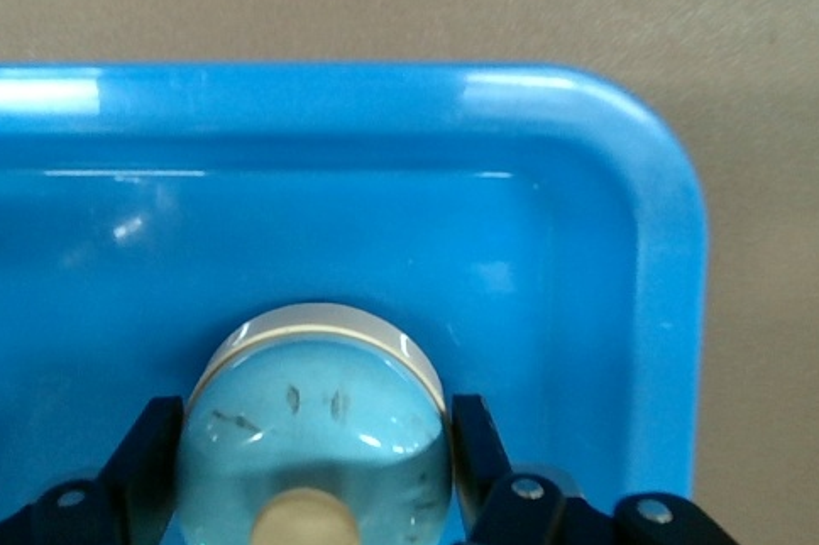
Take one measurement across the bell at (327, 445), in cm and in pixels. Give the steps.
True span ≈ 5.6 cm
Edges: (180, 445), (450, 445)
Apparent span = 450 - 180 = 270 px
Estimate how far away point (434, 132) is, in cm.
13.1
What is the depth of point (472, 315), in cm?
16.2
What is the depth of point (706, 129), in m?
0.160
